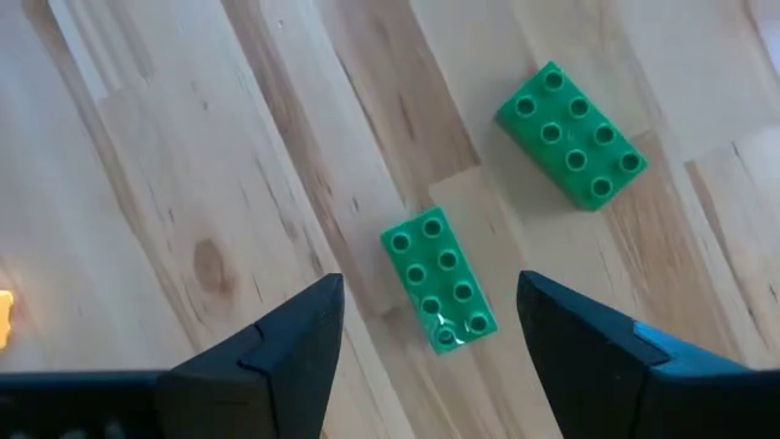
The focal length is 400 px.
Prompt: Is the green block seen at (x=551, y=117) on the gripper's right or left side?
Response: Right.

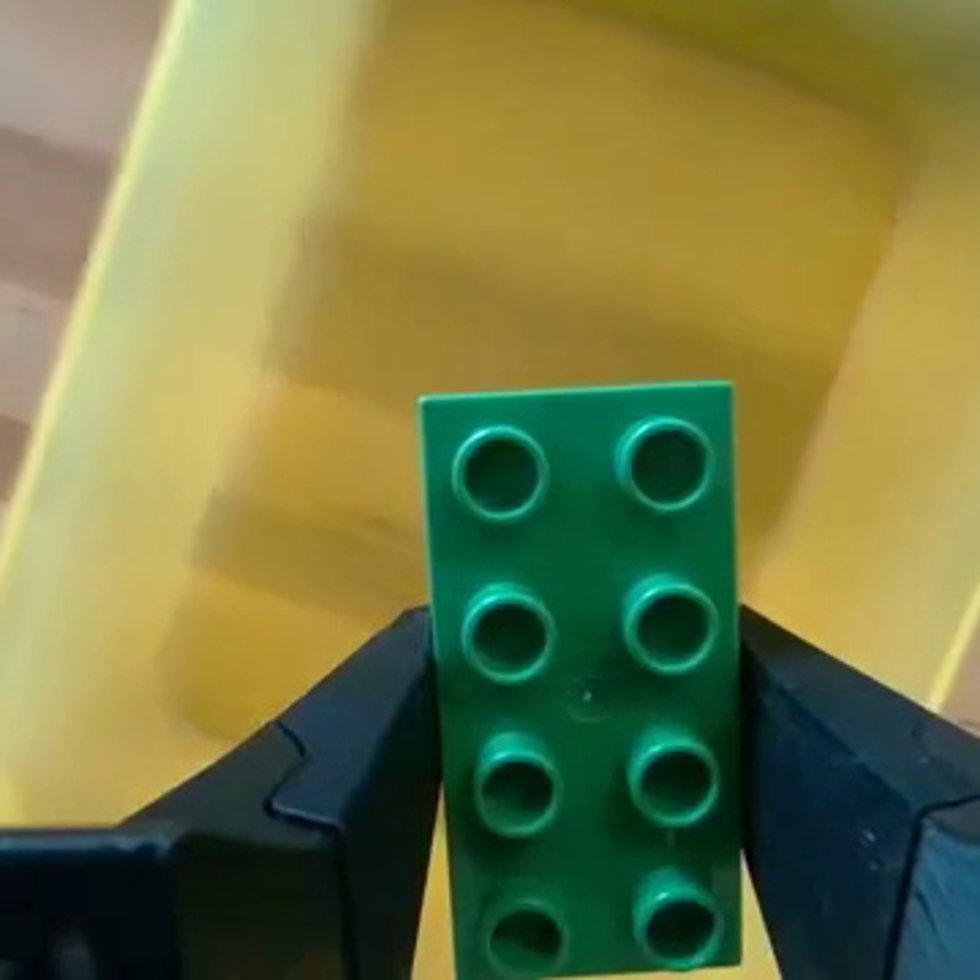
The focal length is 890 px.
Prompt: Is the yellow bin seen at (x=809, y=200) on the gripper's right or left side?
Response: Right.

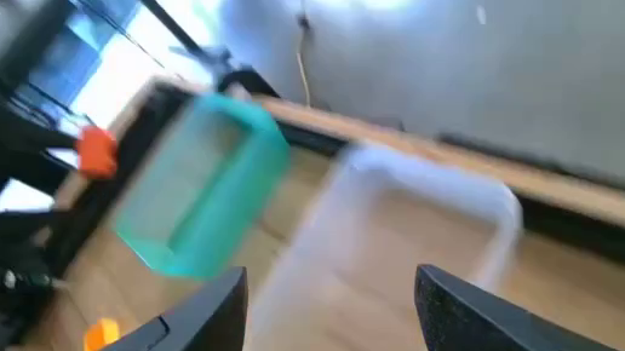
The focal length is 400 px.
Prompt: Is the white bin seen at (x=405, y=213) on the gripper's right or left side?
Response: Right.

